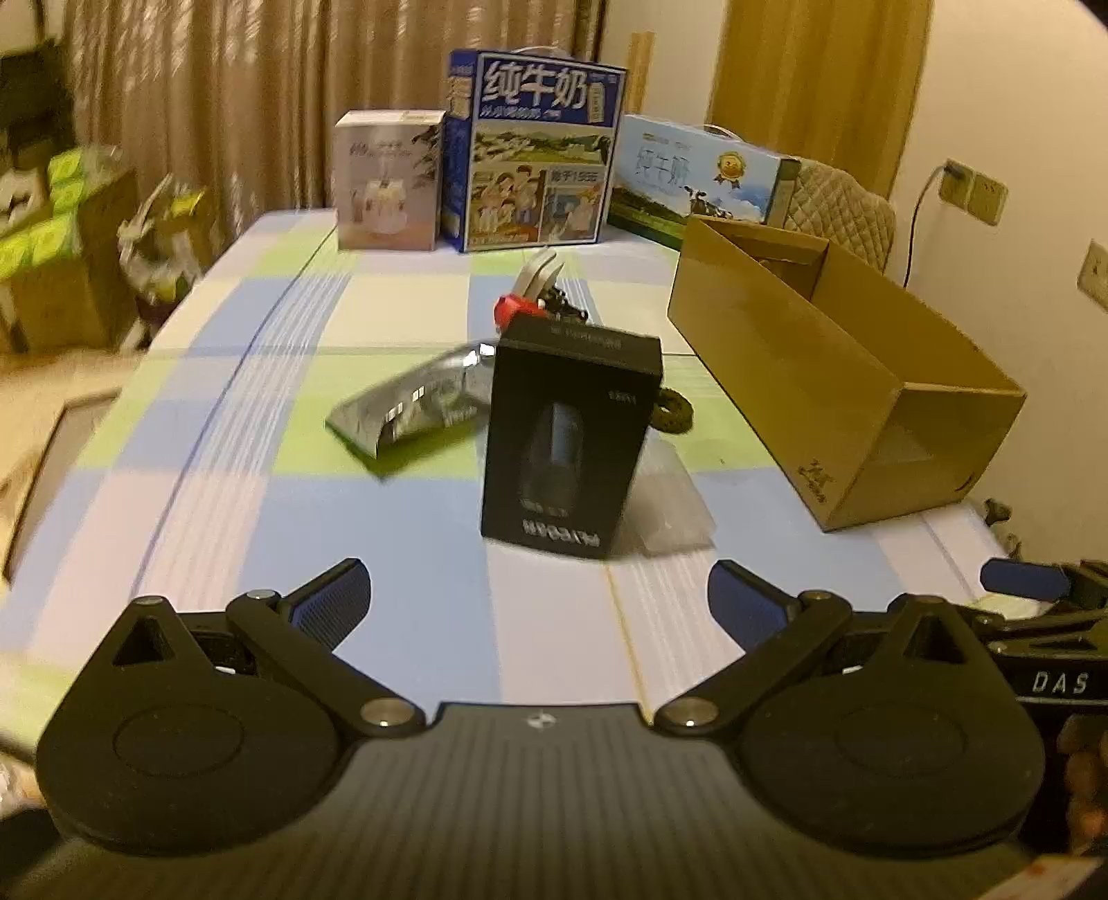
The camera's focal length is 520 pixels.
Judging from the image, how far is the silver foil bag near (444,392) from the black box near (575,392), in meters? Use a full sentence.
Between the silver foil bag near (444,392) and the black box near (575,392), the distance is 0.145 m.
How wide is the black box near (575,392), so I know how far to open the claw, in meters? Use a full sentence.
The physical width of the black box near (575,392) comes out to 0.078 m.
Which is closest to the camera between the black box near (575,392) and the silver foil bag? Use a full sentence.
Looking at the black box near (575,392) and the silver foil bag, what sits nearer the lens is the black box.
